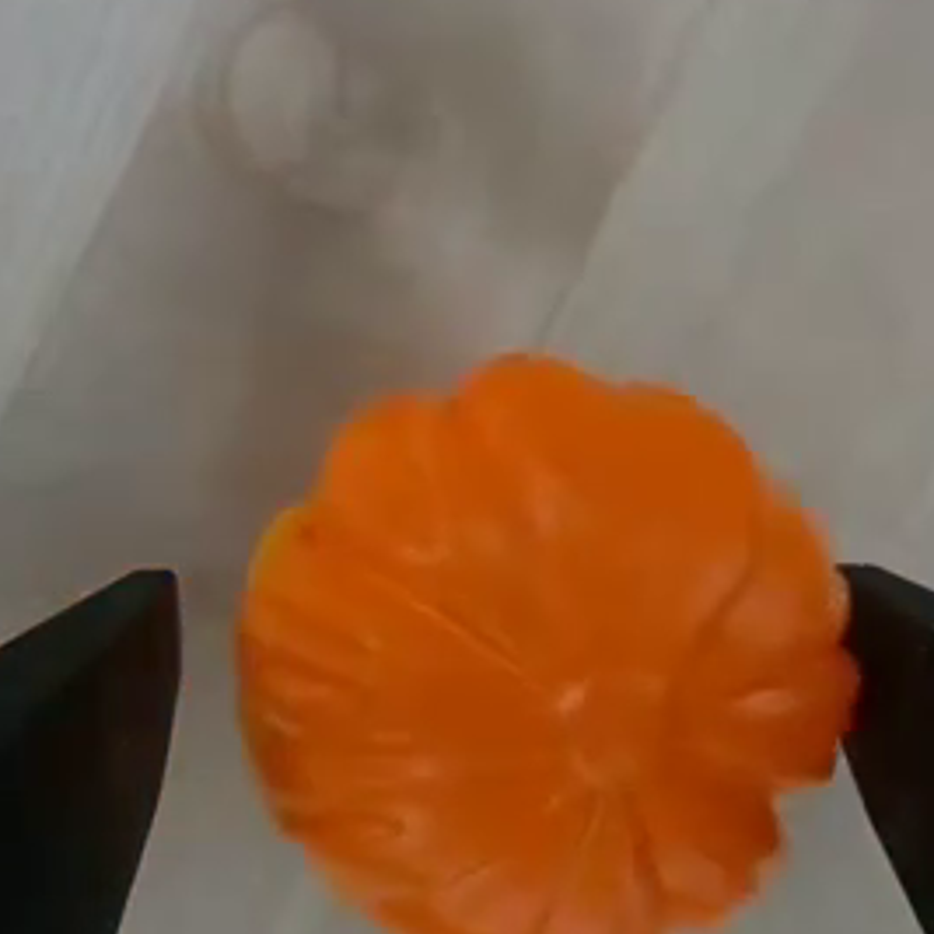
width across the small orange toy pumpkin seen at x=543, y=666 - 1.9 inches
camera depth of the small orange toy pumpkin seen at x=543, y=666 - 3.5 inches
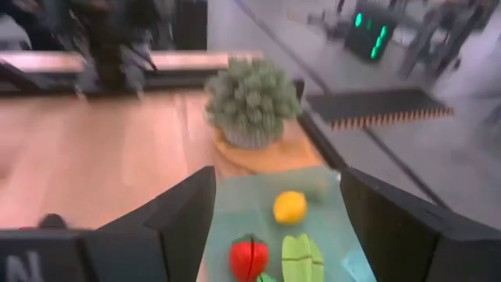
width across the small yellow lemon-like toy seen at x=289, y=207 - 1.7 inches
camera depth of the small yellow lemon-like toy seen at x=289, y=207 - 13.0 inches
